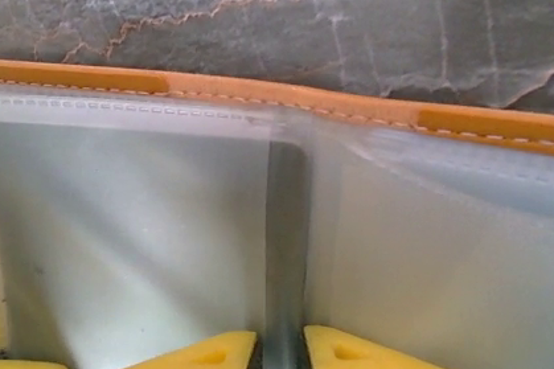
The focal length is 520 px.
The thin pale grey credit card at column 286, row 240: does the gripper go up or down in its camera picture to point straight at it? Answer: Up
